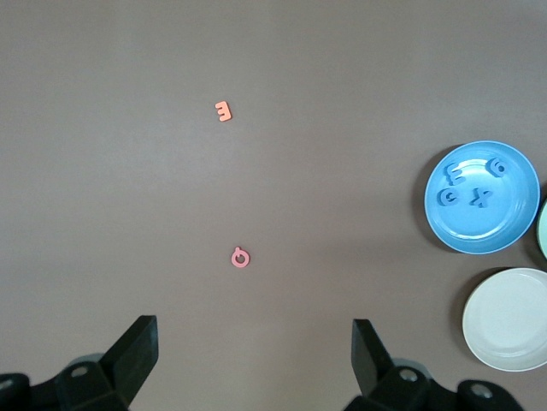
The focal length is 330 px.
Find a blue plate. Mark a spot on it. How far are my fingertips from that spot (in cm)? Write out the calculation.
Where the fingertips would meet: at (255, 334), depth ≈ 16.4 cm
Blue plate: at (483, 198), depth ≈ 58.9 cm
Ahead = object depth - fingertip depth = 58.9 - 16.4 = 42.5 cm
Right of the fingertips ≈ 38.2 cm
Down from the fingertips ≈ -8.2 cm
Distance = sqrt(ahead^2 + right^2 + down^2) = sqrt(42.5^2 + 38.2^2 + (-8.2)^2) = 57.7 cm
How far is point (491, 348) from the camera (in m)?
0.620
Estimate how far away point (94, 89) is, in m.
0.592
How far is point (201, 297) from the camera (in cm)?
63.4
